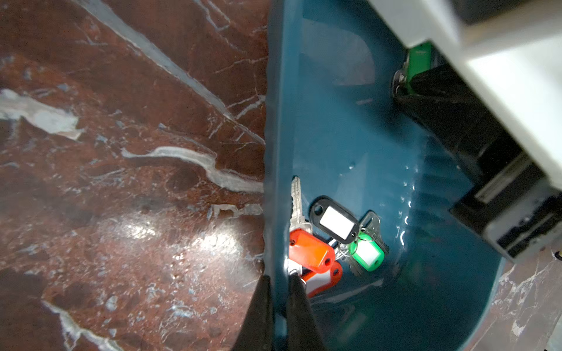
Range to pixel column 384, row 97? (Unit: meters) 0.146 metres
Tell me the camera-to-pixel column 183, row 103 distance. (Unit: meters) 0.108 metres
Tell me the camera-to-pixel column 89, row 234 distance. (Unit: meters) 0.105 metres
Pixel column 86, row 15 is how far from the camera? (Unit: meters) 0.088 metres
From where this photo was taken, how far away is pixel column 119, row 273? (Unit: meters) 0.114 metres
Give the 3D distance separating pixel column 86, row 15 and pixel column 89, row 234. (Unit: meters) 0.099 metres
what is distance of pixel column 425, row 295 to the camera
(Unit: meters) 0.154 metres
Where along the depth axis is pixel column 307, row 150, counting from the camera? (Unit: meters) 0.133 metres
